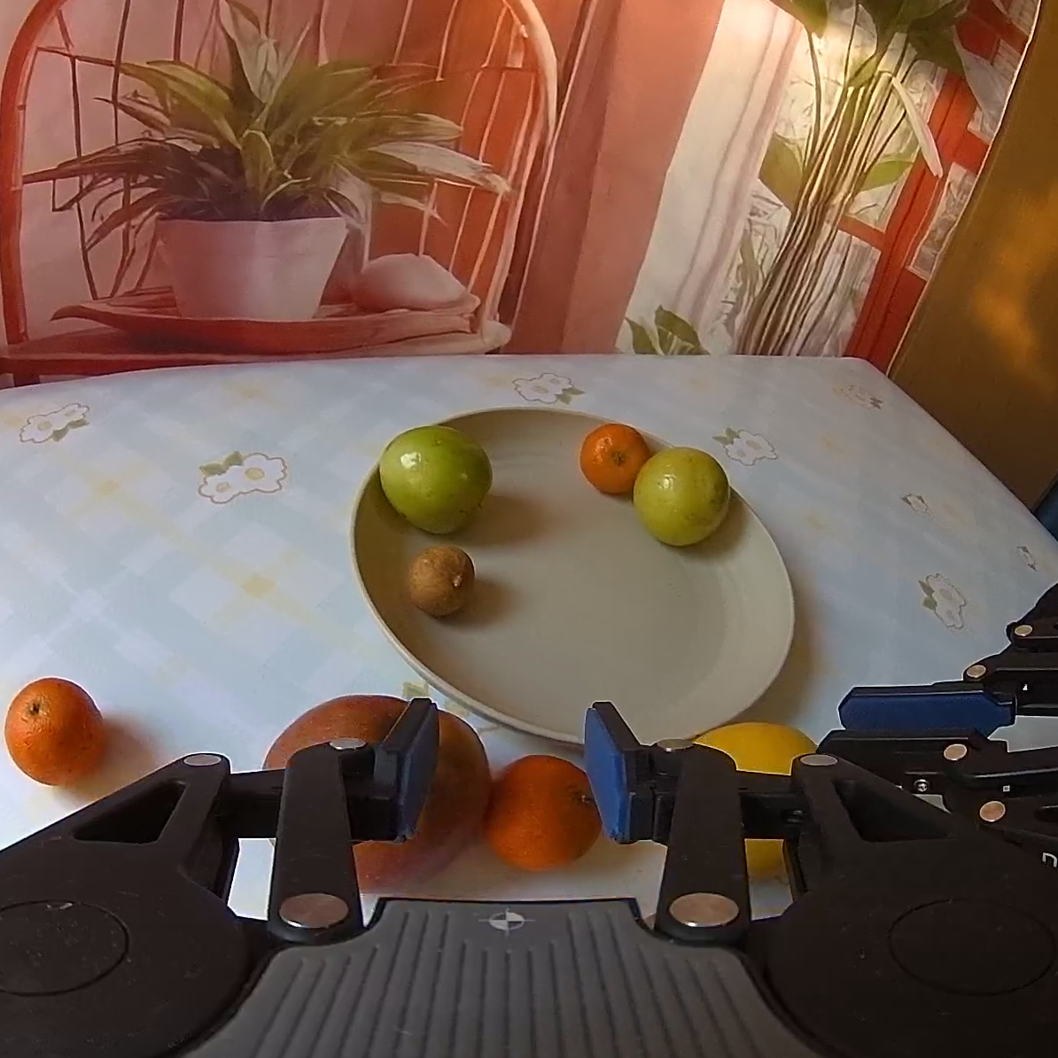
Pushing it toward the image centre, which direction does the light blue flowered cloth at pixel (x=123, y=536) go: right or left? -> right
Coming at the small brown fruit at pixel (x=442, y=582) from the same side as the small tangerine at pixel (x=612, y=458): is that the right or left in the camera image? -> right
